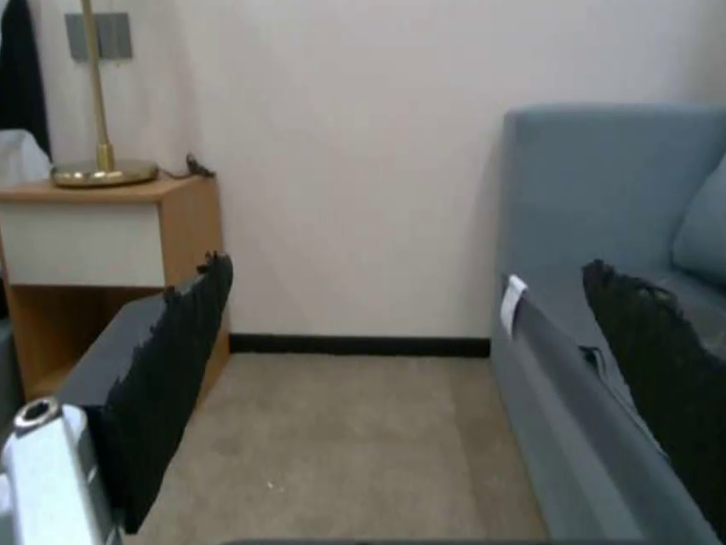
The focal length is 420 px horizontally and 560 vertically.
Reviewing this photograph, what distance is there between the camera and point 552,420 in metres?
0.682

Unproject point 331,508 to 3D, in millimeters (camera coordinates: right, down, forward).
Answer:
(-62, 352, 820)

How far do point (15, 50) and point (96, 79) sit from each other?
1.154ft

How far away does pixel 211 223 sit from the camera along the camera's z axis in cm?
118.0

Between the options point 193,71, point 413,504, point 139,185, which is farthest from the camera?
point 193,71

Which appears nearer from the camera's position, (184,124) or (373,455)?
(373,455)

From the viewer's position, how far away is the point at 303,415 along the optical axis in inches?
41.87

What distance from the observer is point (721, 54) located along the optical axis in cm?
107.7

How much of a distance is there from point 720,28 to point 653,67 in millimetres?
171

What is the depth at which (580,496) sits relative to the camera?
1.900 ft

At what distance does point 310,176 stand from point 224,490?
0.669 metres

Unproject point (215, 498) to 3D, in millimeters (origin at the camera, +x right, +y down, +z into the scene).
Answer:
(-299, 345, 842)

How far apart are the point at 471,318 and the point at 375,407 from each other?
38.8 cm

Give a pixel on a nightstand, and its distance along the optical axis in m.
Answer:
(105, 253), 0.938 m

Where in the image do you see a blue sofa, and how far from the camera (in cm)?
[607,195], 99.9 cm

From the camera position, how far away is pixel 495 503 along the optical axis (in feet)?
2.722

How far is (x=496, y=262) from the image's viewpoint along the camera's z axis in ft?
3.960

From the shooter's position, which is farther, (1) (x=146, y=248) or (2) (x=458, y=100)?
(2) (x=458, y=100)

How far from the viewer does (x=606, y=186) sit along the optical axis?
99.8 centimetres
